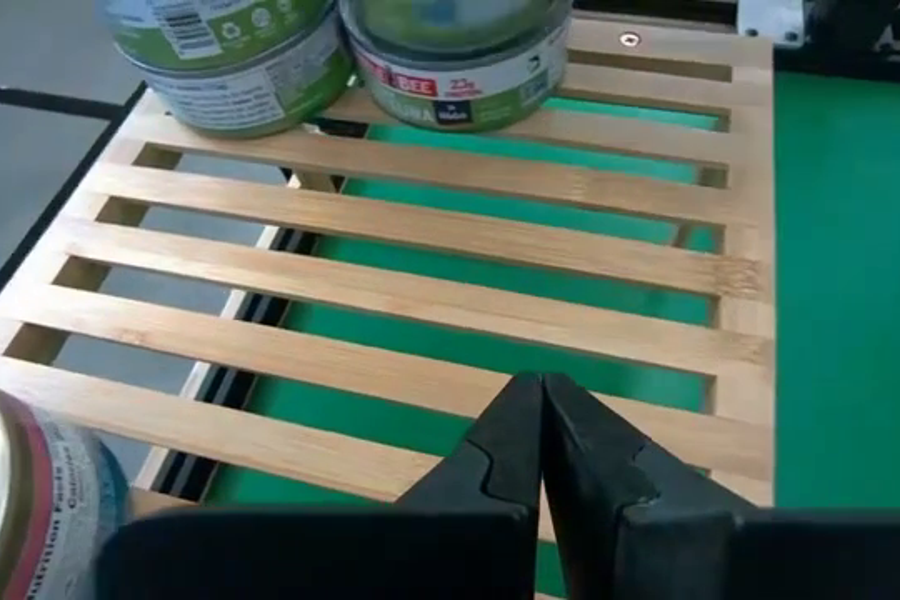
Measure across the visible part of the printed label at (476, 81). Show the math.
Real size ≈ 6.8 cm
Edges: (373, 93), (564, 71)
Size in pixels = √((564 − 373)² + (93 − 71)²) = 192 px
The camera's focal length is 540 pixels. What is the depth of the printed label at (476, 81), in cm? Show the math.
Depth = focal length × real size / size in pixels = 540 × 6.8 / 192 = 19.1 cm
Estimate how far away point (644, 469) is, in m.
0.065
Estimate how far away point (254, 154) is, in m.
0.202
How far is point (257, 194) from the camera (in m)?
0.192
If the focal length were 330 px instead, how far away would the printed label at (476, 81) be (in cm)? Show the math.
Depth = focal length × real size / size in pixels = 330 × 6.8 / 192 = 11.7 cm
